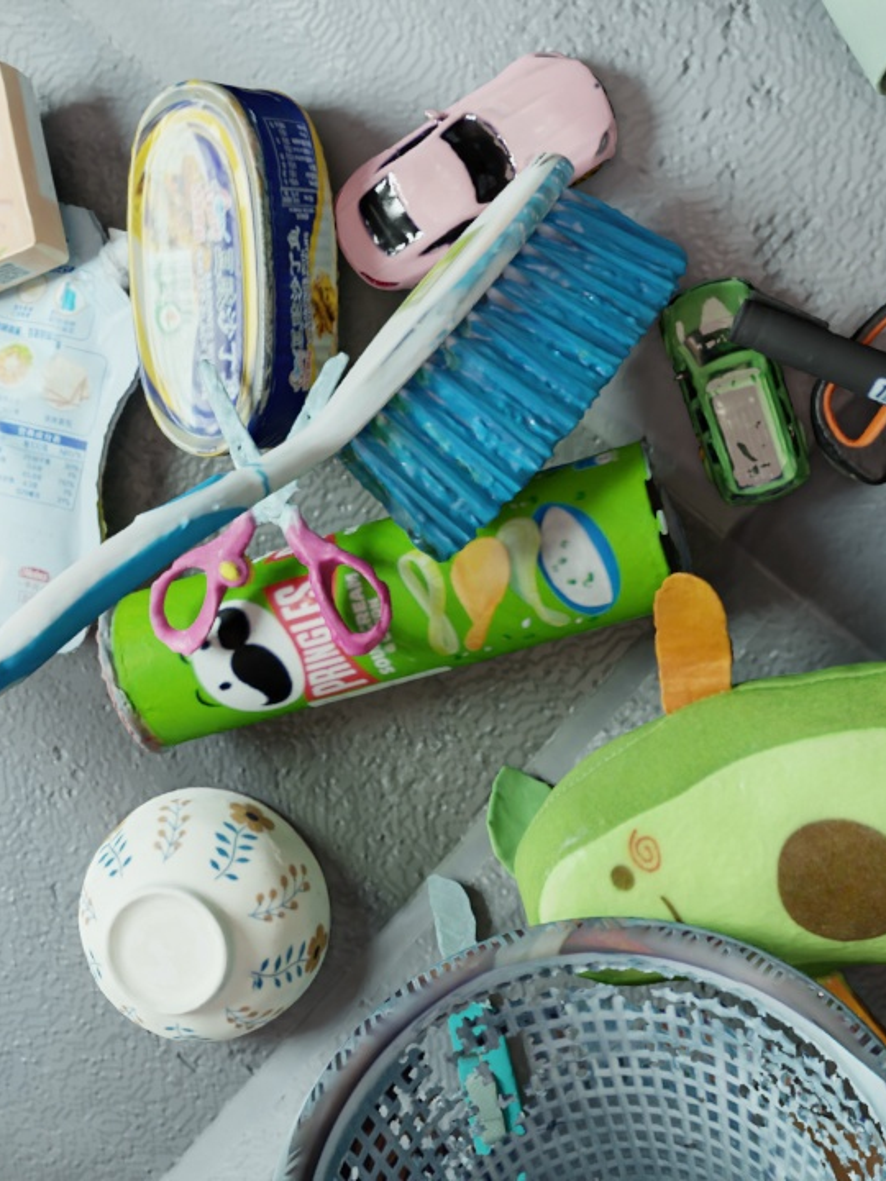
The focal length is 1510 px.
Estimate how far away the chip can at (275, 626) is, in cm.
61.4
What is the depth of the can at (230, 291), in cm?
61.2
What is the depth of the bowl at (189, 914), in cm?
65.8
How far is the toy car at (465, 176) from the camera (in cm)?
60.4
